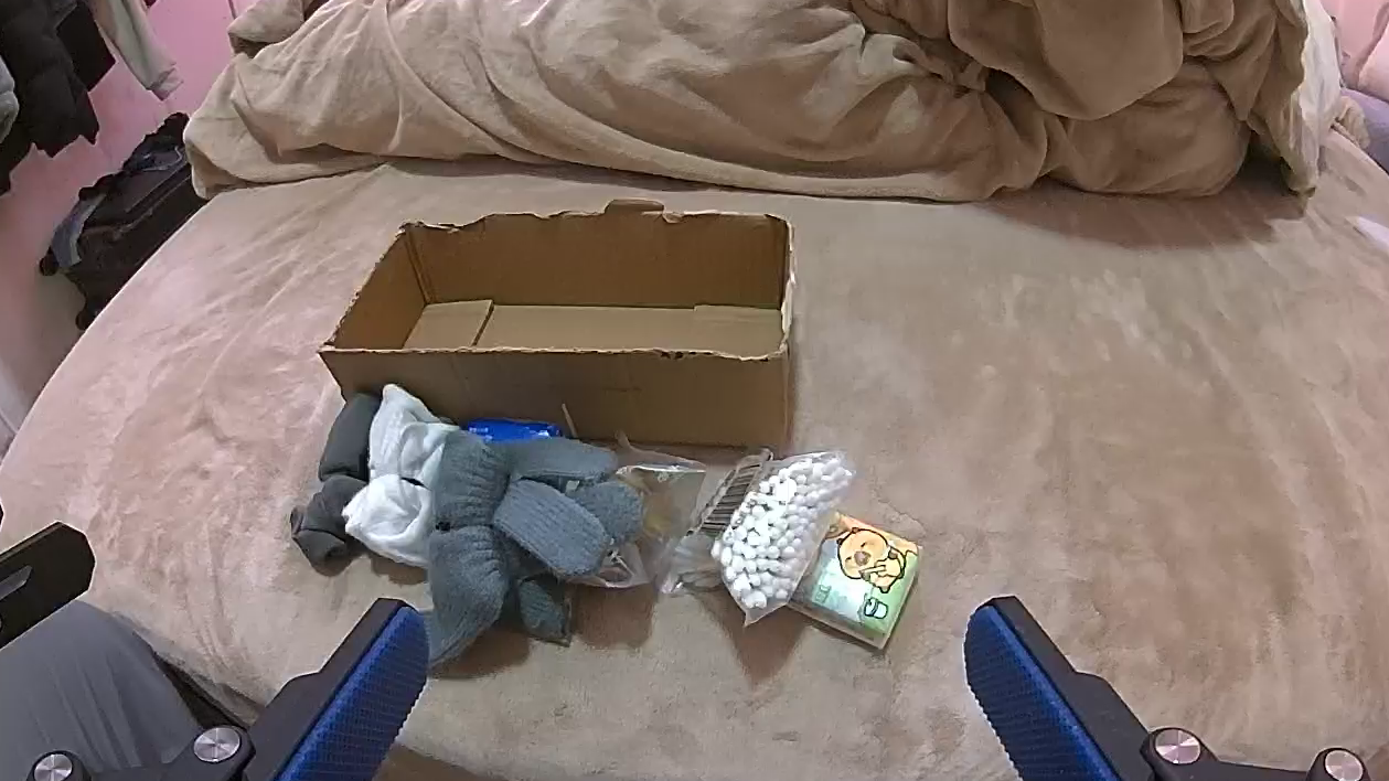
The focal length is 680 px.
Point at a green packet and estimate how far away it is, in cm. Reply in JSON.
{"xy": [856, 588], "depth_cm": 28.0}
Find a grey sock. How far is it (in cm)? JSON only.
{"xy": [317, 528], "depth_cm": 31.2}
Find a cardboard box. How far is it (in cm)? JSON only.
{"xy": [636, 319], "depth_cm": 42.5}
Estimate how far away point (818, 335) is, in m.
0.417
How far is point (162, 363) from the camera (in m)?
0.450
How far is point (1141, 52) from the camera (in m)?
0.374
